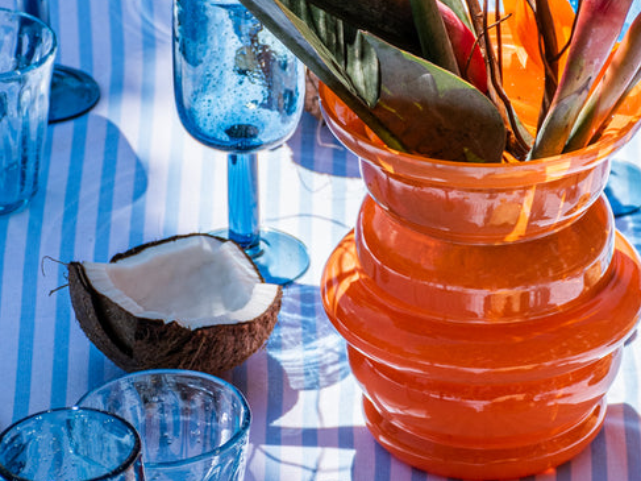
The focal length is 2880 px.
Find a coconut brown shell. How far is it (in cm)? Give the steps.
Location: (162, 332)
Edge pixels: (73, 309), (257, 349)
Span in pixels = √((257 - 73)² + (349 - 309)²) = 188 px
True span ≈ 9.9 cm
Depth = focal length · true span / span in pixels = 2880 · 9.9 / 188 = 151.7 cm
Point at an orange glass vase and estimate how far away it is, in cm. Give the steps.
Location: (485, 301)
Edge pixels: (482, 475), (488, 164)
Span in pixels = √((488 - 482)² + (475 - 164)²) = 311 px
True span ≈ 15.6 cm
Depth = focal length · true span / span in pixels = 2880 · 15.6 / 311 = 144.5 cm
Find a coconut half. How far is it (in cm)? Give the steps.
Location: (175, 303)
Edge pixels: (73, 302), (279, 307)
Span in pixels = √((279 - 73)² + (307 - 302)²) = 206 px
True span ≈ 11.0 cm
Depth = focal length · true span / span in pixels = 2880 · 11.0 / 206 = 153.8 cm
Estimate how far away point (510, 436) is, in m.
1.467
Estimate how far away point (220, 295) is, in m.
1.556
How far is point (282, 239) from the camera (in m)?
1.681
